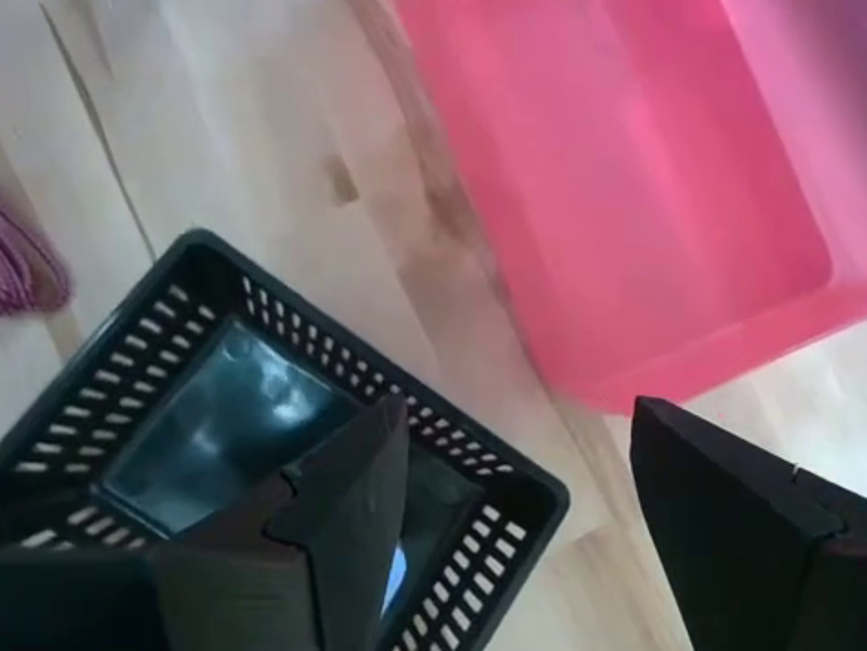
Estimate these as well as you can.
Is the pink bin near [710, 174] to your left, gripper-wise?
Nope
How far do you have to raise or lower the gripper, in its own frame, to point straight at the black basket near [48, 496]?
Down: 65 millimeters
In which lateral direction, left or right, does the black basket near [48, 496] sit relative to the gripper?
Left
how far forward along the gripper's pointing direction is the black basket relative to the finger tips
About 66 millimeters
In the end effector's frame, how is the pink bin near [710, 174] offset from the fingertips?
Right: 106 millimeters / up: 23 millimeters / forward: 207 millimeters
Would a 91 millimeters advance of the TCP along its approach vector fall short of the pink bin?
Yep
